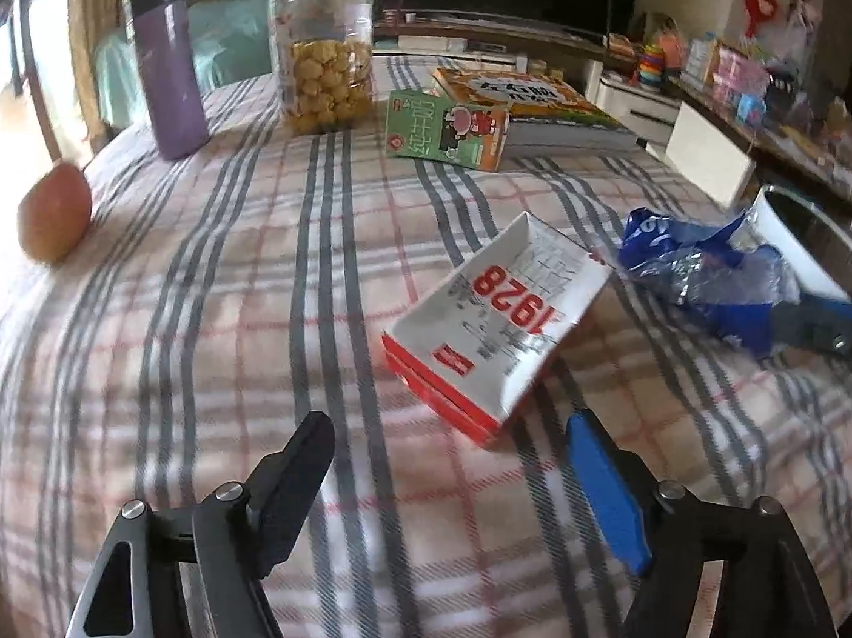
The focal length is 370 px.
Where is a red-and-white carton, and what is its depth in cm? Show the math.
Position in the image: (473, 346)
Opposite edges: (444, 280), (549, 358)
Apparent size = sqrt((549 - 444)^2 + (358 - 280)^2) = 131 px
Actual size ≈ 4.3 cm
Distance from the camera = focal length * actual size / apparent size = 370 * 4.3 / 131 = 12.1 cm
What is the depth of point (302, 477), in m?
0.084
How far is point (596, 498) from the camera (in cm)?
8.4
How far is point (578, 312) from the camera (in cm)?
12.3
